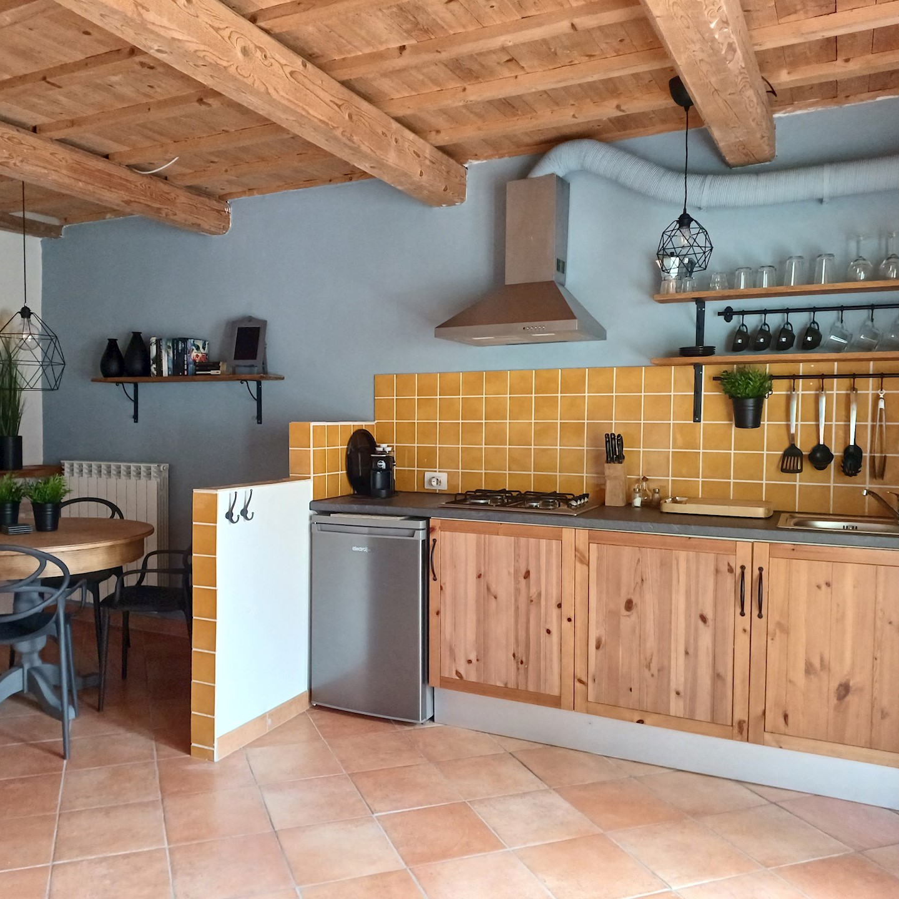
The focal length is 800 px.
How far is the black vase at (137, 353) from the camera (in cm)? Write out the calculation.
Opposite edges: (137, 331), (137, 376)
Real size: about 26.7 cm
Size in the image = 376 - 331 = 45 px
Distance from the camera = focal length * real size / size in the image = 800 * 26.7 / 45 = 474.7 cm
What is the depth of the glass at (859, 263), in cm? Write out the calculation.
Opposite edges: (862, 235), (851, 281)
Real size: about 17.9 cm
Size in the image = sqrt((862 - 851)^2 + (281 - 235)^2) = 47 px
Distance from the camera = focal length * real size / size in the image = 800 * 17.9 / 47 = 304.7 cm
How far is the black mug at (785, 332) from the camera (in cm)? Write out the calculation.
Opposite edges: (788, 313), (783, 351)
Real size: about 15.1 cm
Size in the image = sqrt((788 - 783)^2 + (351 - 313)^2) = 38 px
Distance from the camera = focal length * real size / size in the image = 800 * 15.1 / 38 = 317.9 cm
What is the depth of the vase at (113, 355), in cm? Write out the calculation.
Opposite edges: (112, 338), (112, 377)
Real size: about 23.3 cm
Size in the image = 377 - 338 = 39 px
Distance from the camera = focal length * real size / size in the image = 800 * 23.3 / 39 = 477.9 cm
